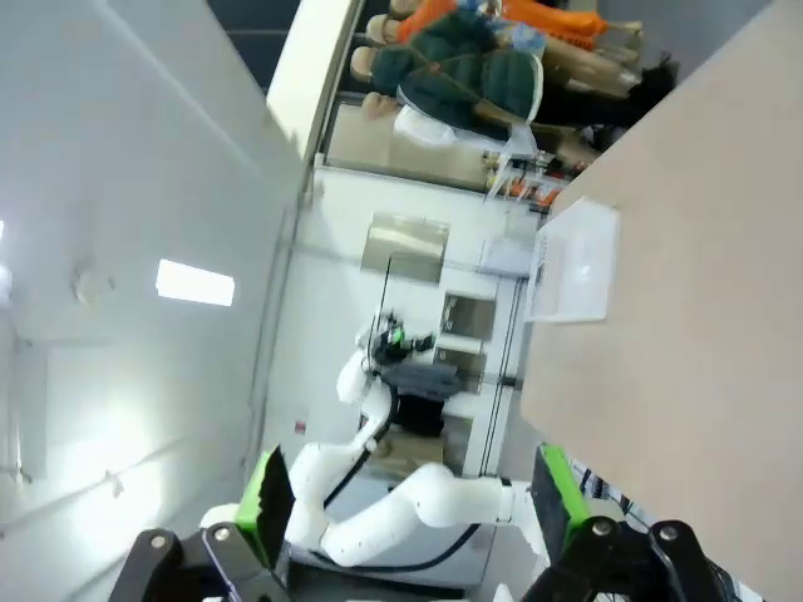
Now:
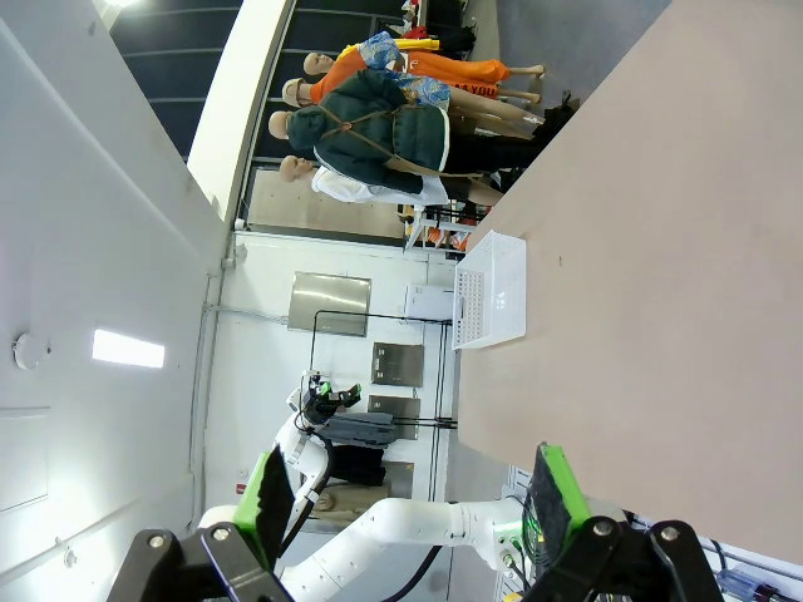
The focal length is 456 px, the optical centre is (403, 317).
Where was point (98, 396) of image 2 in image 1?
[160, 329]
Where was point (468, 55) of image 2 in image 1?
[564, 5]
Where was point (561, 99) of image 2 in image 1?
[660, 59]
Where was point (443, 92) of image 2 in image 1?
[538, 39]
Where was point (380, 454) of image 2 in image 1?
[441, 406]
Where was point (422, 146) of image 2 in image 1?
[512, 92]
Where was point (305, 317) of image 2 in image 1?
[379, 260]
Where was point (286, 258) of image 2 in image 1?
[364, 199]
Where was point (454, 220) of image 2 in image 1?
[542, 171]
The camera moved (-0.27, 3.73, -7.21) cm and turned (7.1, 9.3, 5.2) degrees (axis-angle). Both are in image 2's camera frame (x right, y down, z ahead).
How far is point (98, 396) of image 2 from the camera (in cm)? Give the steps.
In image 1: (160, 329)
Lens distortion: too large to triangulate
Depth by eye ≈ 204.2 cm
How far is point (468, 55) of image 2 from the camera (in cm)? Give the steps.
In image 1: (564, 5)
Lens distortion: too large to triangulate
Depth by eye ≈ 441.6 cm
